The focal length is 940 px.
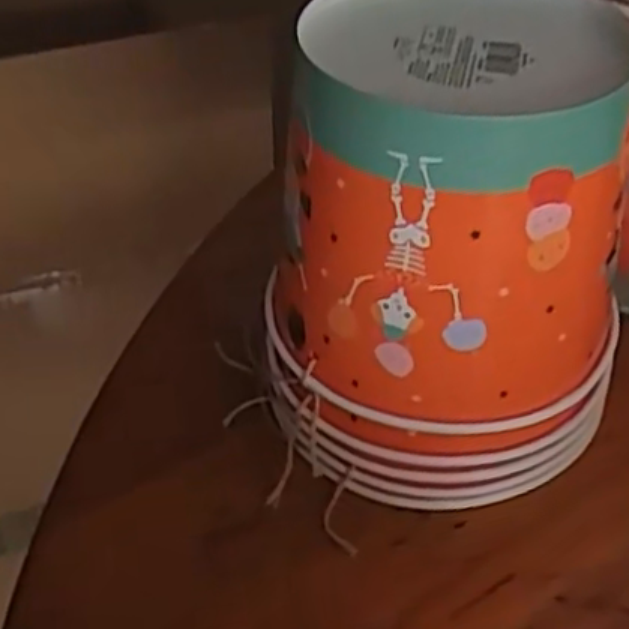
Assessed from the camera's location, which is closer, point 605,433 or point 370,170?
point 370,170

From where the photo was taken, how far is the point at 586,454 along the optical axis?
1.411 ft

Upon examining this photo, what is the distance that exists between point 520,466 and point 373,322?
98 millimetres

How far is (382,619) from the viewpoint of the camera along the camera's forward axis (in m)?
0.374

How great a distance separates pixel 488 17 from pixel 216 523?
0.239 metres

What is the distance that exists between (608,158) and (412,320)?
0.092 m

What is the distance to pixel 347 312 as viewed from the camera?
0.368m

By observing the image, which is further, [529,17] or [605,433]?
[605,433]

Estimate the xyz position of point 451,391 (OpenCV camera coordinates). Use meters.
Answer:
(0.054, 0.030, 0.372)

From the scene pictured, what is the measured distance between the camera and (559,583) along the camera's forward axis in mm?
385

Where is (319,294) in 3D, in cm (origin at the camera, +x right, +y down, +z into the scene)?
(0.2, -0.8, 37.5)

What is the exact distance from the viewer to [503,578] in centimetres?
38.7

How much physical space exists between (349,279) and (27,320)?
0.514 metres

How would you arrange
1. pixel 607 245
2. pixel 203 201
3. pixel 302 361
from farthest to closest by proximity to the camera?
pixel 203 201, pixel 302 361, pixel 607 245

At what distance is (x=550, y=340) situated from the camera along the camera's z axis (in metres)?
0.365

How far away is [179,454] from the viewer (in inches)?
17.39

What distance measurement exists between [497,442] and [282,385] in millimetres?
99

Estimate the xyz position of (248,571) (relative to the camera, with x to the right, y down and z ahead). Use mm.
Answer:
(-27, 106, 391)

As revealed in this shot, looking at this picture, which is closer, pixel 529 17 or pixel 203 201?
pixel 529 17

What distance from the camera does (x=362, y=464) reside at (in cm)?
40.8

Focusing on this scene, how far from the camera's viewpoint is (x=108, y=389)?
481 millimetres

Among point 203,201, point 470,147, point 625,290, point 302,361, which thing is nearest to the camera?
point 470,147
